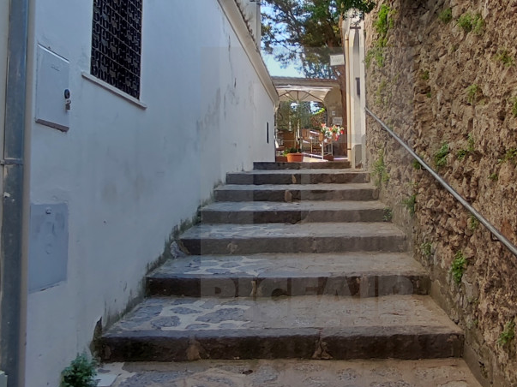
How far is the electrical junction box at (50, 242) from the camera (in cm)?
217.4
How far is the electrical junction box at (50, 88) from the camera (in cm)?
222.9
